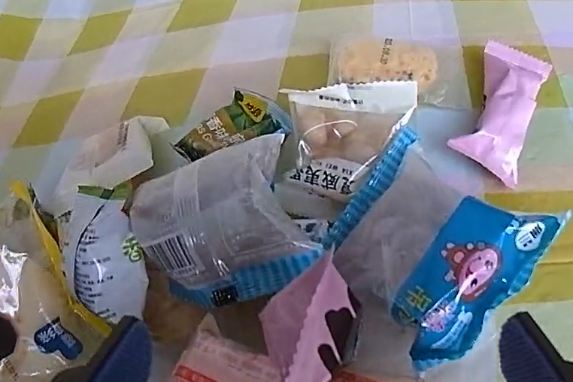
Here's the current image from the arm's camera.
[request] Suppose the pink zigzag-edged wrapper gets towed away from the blue cartoon packet at (468, 280). Which side of the pink zigzag-edged wrapper is at the front, left or right?
[reply] left
[request] Dragging the blue cartoon packet at (468, 280) to the left in the image: away from the centre or toward the centre?
[reply] toward the centre
[request] Which side of the image centre is crowded by the pink candy pillow at (505, 110), left or right?
[reply] right
